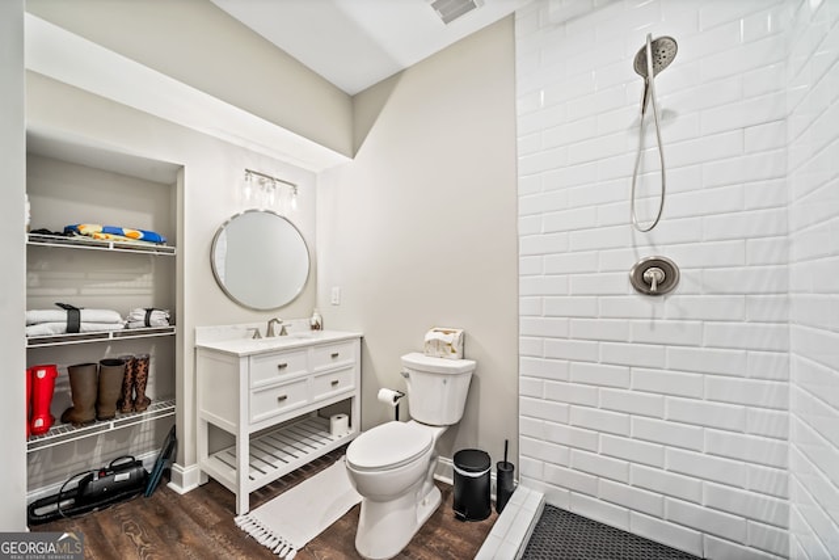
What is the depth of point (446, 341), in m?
1.95
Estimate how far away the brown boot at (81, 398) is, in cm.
169.3
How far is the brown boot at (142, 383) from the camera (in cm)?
190.1
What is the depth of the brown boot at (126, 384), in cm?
186.7
